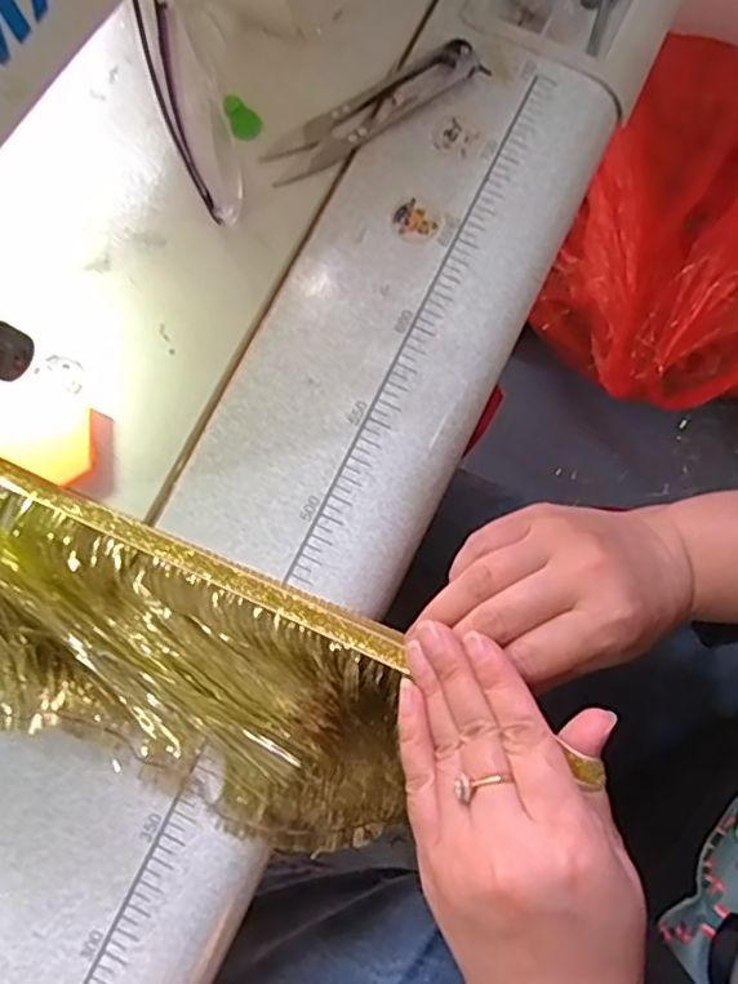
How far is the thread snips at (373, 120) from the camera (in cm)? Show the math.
Endpoints: (274, 184), (483, 64)
Physical size ~ 12.1 cm
Size in the image = sqrt((483 - 274)**2 + (184 - 64)**2) = 241 px
Focal length ~ 740 px
Depth = focal length * physical size / size in the image = 740 * 12.1 / 241 = 37.2 cm
